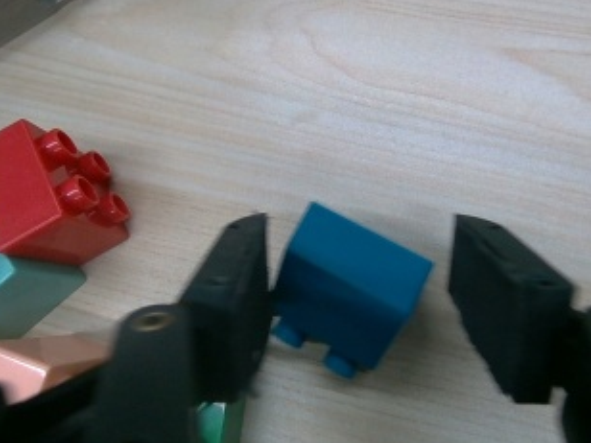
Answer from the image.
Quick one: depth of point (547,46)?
About 13.0 cm.
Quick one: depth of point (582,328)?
About 6.2 cm.
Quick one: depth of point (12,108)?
About 15.5 cm.
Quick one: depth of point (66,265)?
About 13.1 cm.
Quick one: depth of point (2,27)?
About 15.7 cm.
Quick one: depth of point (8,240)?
About 10.8 cm.
